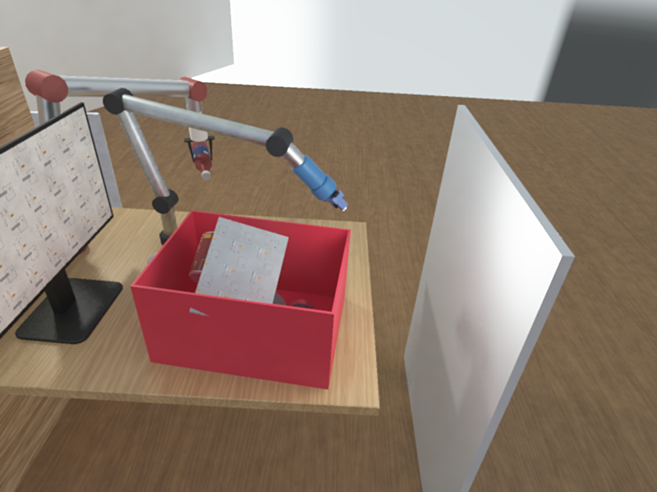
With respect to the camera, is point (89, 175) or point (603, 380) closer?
point (89, 175)

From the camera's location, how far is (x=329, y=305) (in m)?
1.162

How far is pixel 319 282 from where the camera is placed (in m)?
1.168

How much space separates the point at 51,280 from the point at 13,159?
285 millimetres

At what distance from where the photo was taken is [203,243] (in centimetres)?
102.2

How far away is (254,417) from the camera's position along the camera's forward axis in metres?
1.636

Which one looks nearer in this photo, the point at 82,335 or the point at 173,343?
the point at 173,343

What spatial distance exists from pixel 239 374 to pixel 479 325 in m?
0.549

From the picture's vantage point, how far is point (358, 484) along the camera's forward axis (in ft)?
4.773

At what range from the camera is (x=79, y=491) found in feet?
4.569

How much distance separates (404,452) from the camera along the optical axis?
5.100ft

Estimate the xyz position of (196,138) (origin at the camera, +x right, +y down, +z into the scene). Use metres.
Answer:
(-0.454, -0.369, 1.528)

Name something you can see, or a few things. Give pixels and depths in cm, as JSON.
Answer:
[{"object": "box", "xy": [242, 263], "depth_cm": 92.7}, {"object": "monitor", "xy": [52, 230], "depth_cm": 99.4}, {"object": "bottle", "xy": [202, 159], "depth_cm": 157.2}]

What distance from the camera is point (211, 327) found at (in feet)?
2.927

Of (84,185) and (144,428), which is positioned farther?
(144,428)

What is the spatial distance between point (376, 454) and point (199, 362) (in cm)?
87.5

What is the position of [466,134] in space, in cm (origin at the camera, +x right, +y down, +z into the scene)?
(37.3, -30.2, 120.2)

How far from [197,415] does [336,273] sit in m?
0.893
